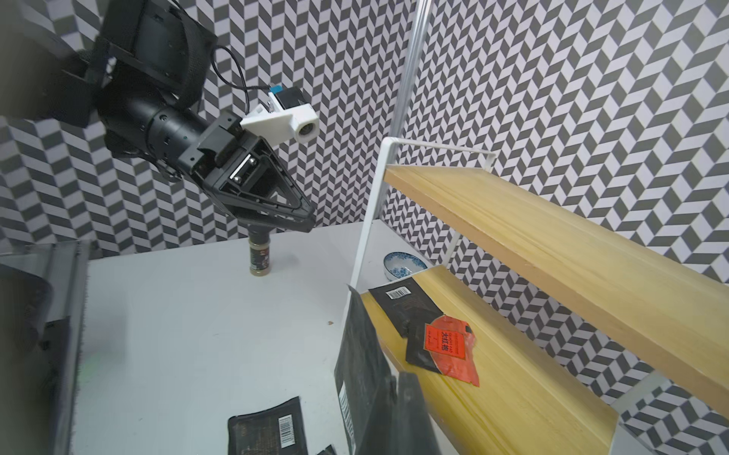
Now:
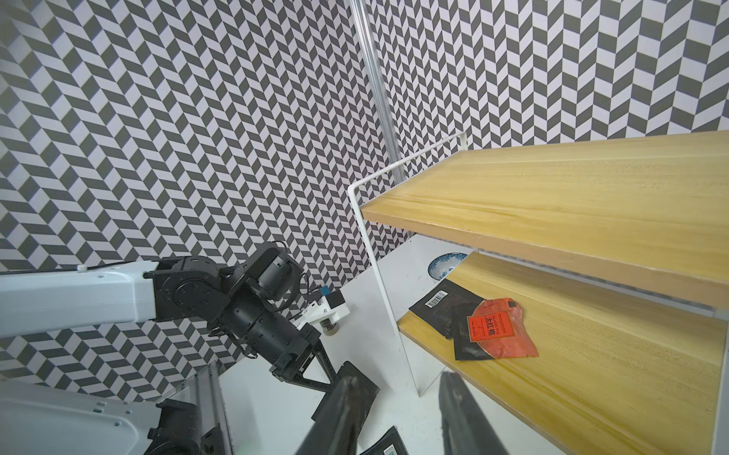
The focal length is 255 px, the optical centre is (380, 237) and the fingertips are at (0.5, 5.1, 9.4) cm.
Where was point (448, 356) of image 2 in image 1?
[397, 353]
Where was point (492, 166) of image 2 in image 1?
[518, 200]
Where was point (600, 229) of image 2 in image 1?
[640, 310]
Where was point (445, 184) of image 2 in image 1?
[476, 193]
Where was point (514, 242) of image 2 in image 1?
[567, 287]
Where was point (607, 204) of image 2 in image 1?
[638, 290]
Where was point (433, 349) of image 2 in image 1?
[384, 341]
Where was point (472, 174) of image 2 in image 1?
[500, 198]
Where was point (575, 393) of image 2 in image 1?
[502, 431]
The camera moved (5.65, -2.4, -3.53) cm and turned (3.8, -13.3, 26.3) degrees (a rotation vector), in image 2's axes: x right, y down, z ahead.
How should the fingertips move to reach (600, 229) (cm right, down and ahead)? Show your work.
Match in image 1: (640, 310)
Lens distortion: small
Without the rotation = (640, 310) rotated by (-3.8, 13.3, -26.3) degrees = (817, 171)
Disparity in x = 817 − 600 = 217 px
Pixels from centre = 817 − 380 = 437 px
Depth = (focal length × move right − pixels from centre × move ahead) ÷ disparity = (255 × 5.65 − 437 × (-3.53)) ÷ 217 = (1440.75 − (-1542.61)) ÷ 217 = 2983.36 ÷ 217 = 13.7 cm
Right of the camera = (x − centre x) × depth ÷ focal length = (600 − 380) × 13.7 ÷ 255 = 11.8 cm
Down from the camera = (y − centre y) × depth ÷ focal length = (229 − 237) × 13.7 ÷ 255 = -0.4 cm
From the fingertips = (right, down, depth) − fingertips = (11.8, -0.4, 13.7) − (0.5, 5.1, 9.4) = (11.3, -5.5, 4.3) cm
Between the fingers? no
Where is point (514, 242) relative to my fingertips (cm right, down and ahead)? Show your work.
Match in image 1: (567, 287)
Lens distortion: small
Without the rotation = (567, 287) rotated by (-3.8, 13.3, -26.3) degrees = (687, 192)
Disparity in x = 687 − 514 = 173 px
Pixels from centre = 687 − 380 = 307 px
Depth = (focal length × move right − pixels from centre × move ahead) ÷ disparity = (255 × 5.65 − 307 × (-3.53)) ÷ 173 = (1440.75 − (-1083.71)) ÷ 173 = 2524.46 ÷ 173 = 14.6 cm
Right of the camera = (x − centre x) × depth ÷ focal length = (514 − 380) × 14.6 ÷ 255 = 7.7 cm
Down from the camera = (y − centre y) × depth ÷ focal length = (242 − 237) × 14.6 ÷ 255 = 0.3 cm
From the fingertips = (right, down, depth) − fingertips = (7.7, 0.3, 14.6) − (0.5, 5.1, 9.4) = (7.2, -4.8, 5.2) cm
Between the fingers? no
